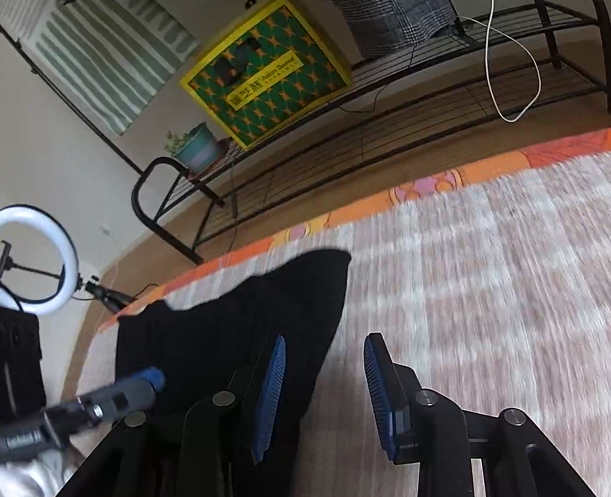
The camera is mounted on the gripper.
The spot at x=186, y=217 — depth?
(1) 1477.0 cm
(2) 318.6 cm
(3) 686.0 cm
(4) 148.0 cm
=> 4
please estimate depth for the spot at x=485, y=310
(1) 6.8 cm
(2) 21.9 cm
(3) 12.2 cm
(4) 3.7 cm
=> 3
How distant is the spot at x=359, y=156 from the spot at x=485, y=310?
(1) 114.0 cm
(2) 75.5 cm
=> 2
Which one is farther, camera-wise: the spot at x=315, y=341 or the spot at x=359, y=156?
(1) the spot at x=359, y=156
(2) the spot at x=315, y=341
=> 1
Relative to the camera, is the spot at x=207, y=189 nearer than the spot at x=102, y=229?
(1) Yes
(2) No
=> 1
